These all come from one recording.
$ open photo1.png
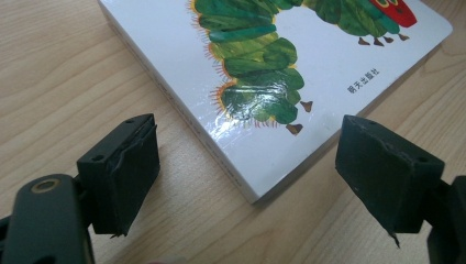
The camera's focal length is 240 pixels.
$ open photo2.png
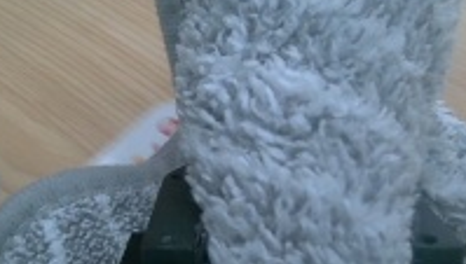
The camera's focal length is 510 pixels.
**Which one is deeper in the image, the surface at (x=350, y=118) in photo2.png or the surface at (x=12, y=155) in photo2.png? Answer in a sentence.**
I'd go with the surface at (x=12, y=155) in photo2.png.

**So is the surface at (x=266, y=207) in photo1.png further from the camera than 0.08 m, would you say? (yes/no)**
yes

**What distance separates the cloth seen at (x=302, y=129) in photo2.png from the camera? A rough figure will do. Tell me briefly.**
Roughly 0.07 m.

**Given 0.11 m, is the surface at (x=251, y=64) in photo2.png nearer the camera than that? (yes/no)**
yes

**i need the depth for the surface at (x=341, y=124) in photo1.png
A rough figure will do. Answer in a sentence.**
That's 0.11 m.

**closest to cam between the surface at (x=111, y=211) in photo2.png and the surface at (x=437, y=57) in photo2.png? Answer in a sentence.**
The closer one is the surface at (x=437, y=57) in photo2.png.

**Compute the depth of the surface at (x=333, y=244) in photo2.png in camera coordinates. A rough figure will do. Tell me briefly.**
Roughly 0.07 m.

